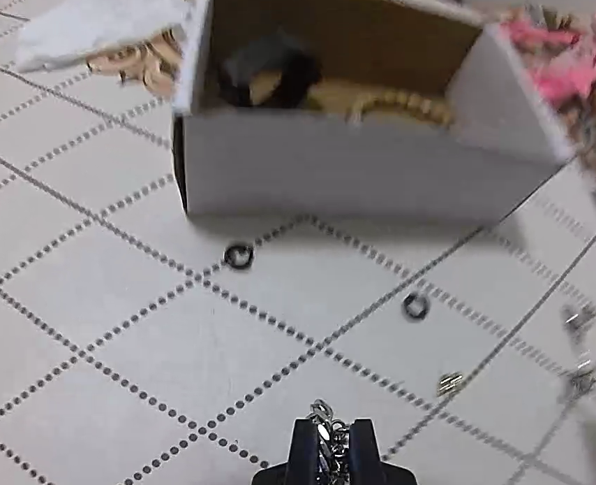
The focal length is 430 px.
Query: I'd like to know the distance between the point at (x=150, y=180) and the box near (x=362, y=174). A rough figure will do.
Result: 106 millimetres
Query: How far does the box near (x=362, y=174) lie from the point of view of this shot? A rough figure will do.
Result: 188 millimetres
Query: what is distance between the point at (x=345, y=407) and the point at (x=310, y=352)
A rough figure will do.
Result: 28 millimetres
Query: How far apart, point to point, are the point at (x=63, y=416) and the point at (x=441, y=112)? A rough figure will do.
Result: 278 millimetres
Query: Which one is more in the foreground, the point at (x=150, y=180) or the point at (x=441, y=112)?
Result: the point at (x=150, y=180)
